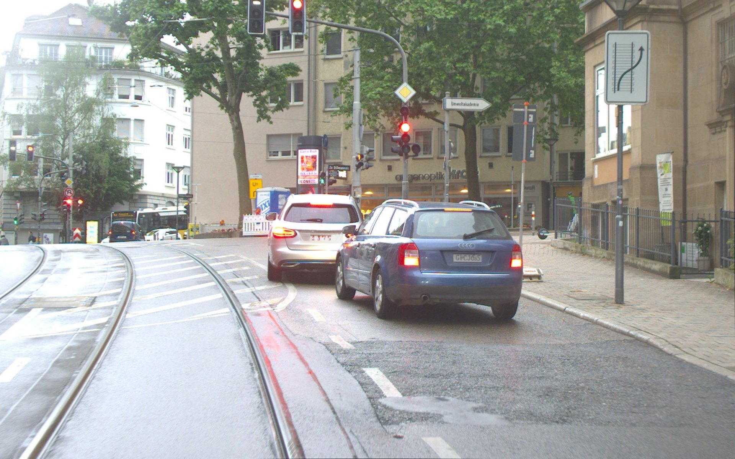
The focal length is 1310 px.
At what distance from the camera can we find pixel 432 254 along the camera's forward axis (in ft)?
50.0

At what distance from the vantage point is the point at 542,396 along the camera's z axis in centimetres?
1014

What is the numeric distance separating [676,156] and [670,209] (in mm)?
1264

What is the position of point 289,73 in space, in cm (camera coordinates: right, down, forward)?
(-371, -736, 6416)

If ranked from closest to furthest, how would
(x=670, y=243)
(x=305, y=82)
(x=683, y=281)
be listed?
(x=683, y=281) < (x=670, y=243) < (x=305, y=82)

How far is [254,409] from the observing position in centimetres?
905

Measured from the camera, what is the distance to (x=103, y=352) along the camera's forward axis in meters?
12.0

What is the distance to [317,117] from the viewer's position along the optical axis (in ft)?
241

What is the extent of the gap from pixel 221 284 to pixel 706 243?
36.4ft

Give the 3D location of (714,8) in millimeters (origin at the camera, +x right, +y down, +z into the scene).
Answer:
(7083, -4363, 26593)

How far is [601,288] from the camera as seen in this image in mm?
20694

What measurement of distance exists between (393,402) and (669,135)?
62.3ft

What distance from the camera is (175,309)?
16.7 m

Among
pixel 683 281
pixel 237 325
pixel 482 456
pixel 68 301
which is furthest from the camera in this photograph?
pixel 683 281

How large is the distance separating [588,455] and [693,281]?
51.1ft

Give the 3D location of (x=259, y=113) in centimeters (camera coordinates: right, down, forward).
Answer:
(-605, -638, 7528)

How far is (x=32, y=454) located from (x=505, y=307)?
30.5ft

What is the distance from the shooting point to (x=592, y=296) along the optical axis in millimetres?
19164

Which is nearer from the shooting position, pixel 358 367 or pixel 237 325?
pixel 358 367

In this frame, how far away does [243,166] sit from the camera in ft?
248

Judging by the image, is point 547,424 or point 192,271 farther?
point 192,271

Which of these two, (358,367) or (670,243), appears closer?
(358,367)

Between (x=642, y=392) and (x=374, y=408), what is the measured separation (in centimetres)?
271
